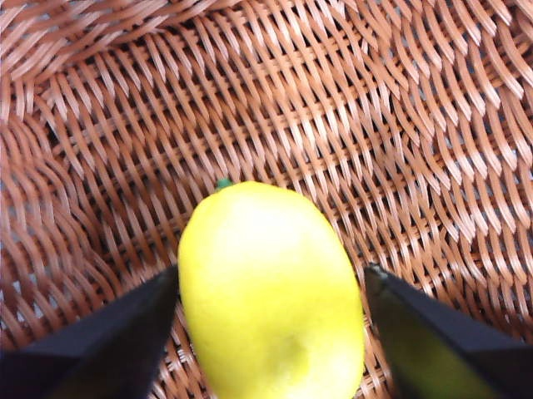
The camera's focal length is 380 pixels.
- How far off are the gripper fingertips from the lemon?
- The fingertips are 0.030 metres from the lemon.
